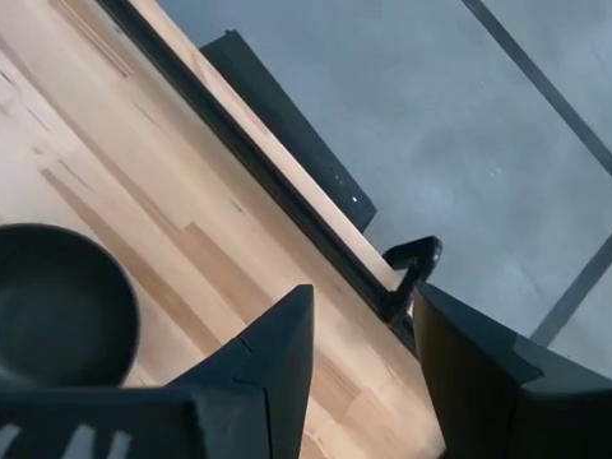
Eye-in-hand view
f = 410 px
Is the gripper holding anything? No, the gripper's jaws are open with nothing between them.
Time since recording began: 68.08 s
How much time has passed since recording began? 68.08 s
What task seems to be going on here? The task isn't clear from this one photo, but the gripper is open above a wooden tabletop and may be about to handle something on it.
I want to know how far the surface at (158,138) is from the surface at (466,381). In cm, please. 39.5
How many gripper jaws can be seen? Two
